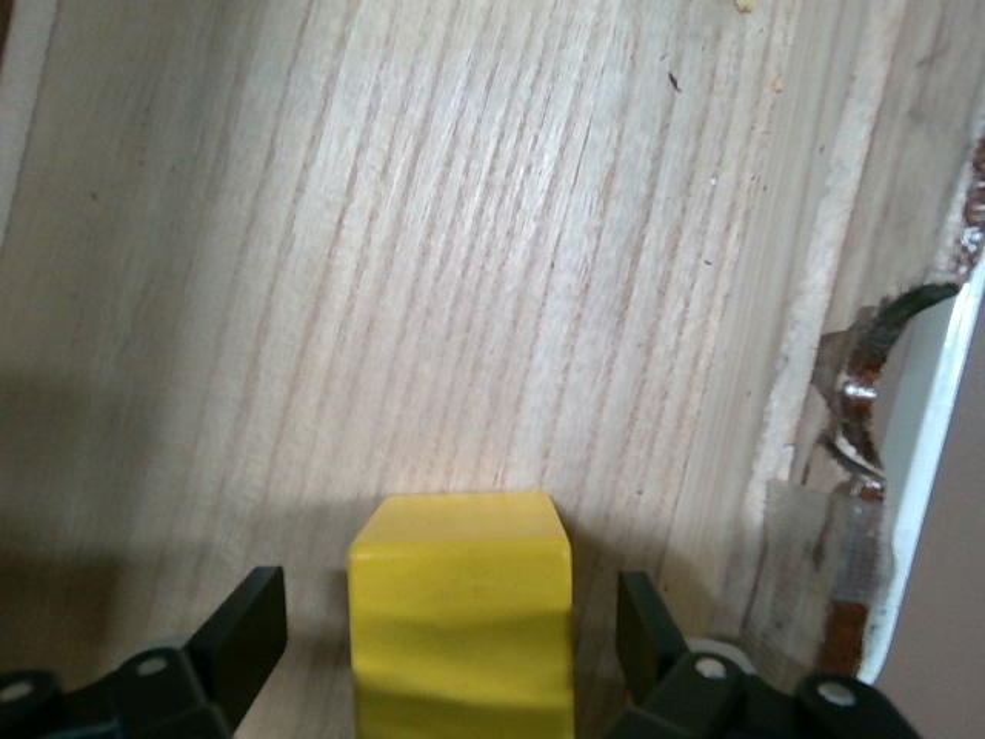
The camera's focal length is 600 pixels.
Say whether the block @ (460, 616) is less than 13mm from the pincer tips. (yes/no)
no
